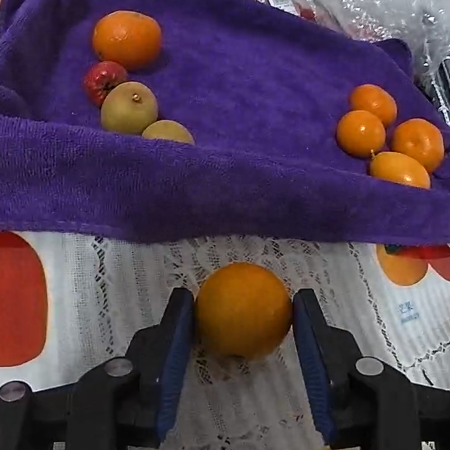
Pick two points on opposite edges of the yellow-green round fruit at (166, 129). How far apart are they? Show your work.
Physical span ≈ 1.9 cm
Endpoints: (147, 127), (190, 133)
Span in the image = √((190 − 147)² + (133 − 127)²) = 43 px
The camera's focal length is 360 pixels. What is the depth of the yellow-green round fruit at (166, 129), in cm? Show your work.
Distance = focal length × physical span / span in the image = 360 × 1.9 / 43 = 15.9 cm
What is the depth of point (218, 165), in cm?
13.1
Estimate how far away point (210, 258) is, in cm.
14.6
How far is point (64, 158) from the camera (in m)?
0.109
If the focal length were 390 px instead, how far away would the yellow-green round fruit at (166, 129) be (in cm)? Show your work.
Distance = focal length × physical span / span in the image = 390 × 1.9 / 43 = 17.2 cm
